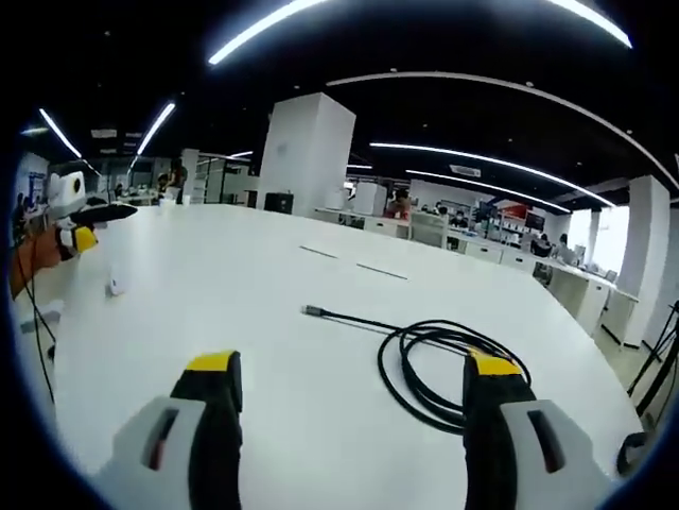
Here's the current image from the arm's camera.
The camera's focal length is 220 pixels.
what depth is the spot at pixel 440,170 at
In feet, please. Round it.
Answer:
Roughly 16 ft.
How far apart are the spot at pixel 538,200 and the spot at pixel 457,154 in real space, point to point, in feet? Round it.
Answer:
Roughly 9 ft.
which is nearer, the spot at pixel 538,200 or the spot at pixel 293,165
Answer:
The spot at pixel 293,165.
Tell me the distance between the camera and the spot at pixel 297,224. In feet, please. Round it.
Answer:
Roughly 3 ft.
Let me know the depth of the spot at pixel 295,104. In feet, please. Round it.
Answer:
Roughly 10 ft.
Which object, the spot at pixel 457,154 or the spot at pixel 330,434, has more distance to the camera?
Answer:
The spot at pixel 457,154.
